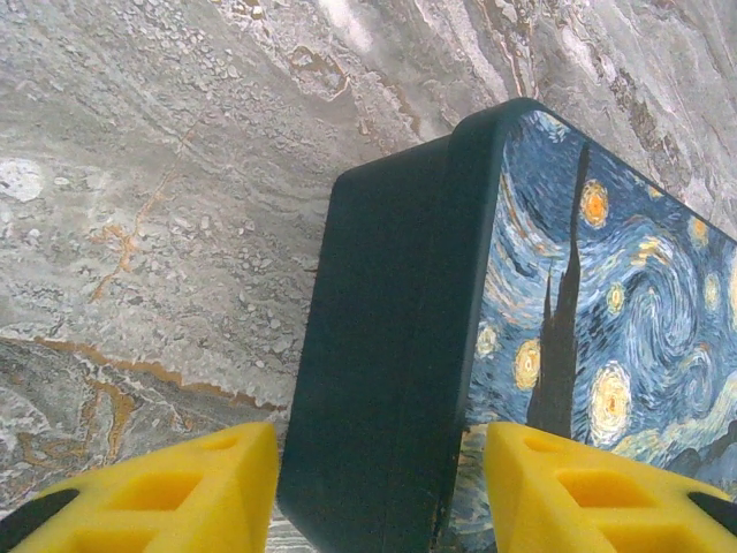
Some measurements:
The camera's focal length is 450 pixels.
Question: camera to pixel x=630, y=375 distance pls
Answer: 0.130 meters

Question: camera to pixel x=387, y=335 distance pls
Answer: 0.113 meters

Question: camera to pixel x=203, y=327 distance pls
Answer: 0.134 meters

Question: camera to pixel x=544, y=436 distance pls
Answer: 0.081 meters

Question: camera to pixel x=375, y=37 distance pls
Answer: 0.169 meters

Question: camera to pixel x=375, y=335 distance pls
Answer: 0.117 meters

